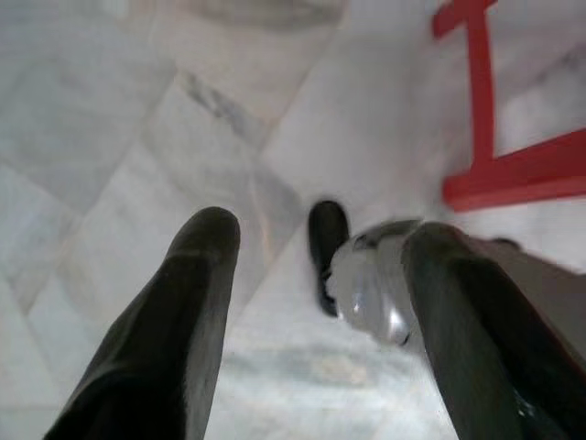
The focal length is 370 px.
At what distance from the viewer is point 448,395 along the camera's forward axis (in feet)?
0.255

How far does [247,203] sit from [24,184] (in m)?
0.423

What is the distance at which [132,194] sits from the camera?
682 mm

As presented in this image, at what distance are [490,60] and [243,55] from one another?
0.398 meters

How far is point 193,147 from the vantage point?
2.201 feet

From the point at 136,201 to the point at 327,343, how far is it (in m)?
0.439

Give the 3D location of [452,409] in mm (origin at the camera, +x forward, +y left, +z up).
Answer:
(76, -32, -39)

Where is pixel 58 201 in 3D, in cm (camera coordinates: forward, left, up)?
(68.6, 44.8, 4.0)

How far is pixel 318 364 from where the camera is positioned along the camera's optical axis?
688 mm

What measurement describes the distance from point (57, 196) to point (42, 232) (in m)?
0.074

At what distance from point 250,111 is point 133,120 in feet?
0.709

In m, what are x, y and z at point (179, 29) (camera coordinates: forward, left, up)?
(0.654, 0.211, 0.343)

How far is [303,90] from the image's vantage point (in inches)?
25.76

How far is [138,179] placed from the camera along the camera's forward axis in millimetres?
679

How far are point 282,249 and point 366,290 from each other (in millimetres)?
396

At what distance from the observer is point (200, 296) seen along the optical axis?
65 millimetres

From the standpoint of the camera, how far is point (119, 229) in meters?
0.688

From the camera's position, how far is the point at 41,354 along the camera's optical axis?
70.9 cm
